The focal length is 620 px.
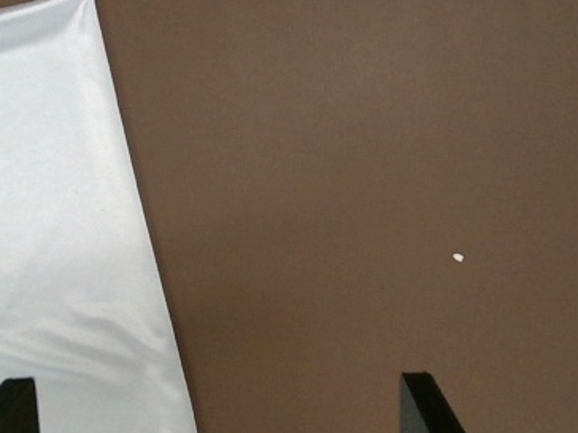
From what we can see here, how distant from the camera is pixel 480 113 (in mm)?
623

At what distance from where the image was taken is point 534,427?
0.66 meters

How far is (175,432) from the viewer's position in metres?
0.65

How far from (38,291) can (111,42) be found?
26.9cm

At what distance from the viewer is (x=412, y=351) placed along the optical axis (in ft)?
2.14

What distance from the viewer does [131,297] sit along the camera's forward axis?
637 millimetres

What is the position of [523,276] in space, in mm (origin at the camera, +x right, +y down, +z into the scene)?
(238, 60, 644)

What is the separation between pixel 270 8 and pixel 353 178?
0.19 m

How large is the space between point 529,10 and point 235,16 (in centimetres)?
29.6

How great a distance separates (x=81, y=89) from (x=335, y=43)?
263 mm

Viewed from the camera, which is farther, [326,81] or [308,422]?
[308,422]

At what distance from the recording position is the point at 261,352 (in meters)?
0.65

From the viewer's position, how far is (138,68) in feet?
2.00

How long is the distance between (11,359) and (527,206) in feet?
1.82

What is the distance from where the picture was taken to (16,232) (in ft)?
2.06

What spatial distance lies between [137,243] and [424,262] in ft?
0.97

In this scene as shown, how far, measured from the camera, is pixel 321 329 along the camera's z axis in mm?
647

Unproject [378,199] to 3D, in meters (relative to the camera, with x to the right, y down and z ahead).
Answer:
(0.091, -0.019, 0.631)

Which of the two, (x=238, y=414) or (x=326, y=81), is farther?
(x=238, y=414)

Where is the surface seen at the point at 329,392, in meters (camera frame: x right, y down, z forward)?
(0.041, 0.181, 0.655)
